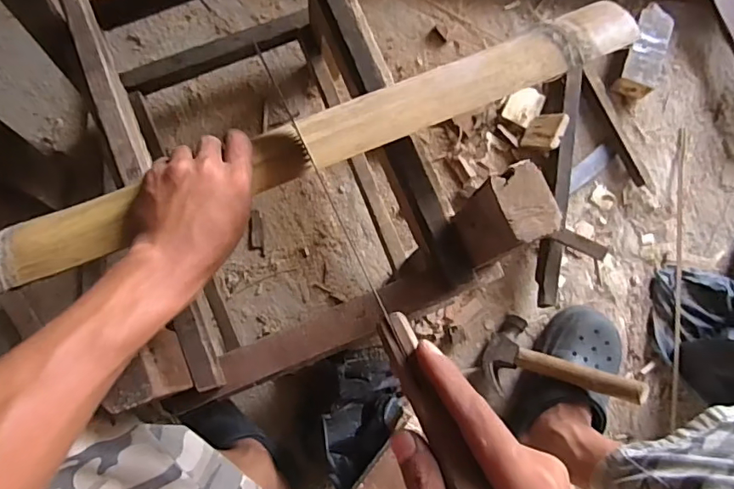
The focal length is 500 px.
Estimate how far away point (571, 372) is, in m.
0.676
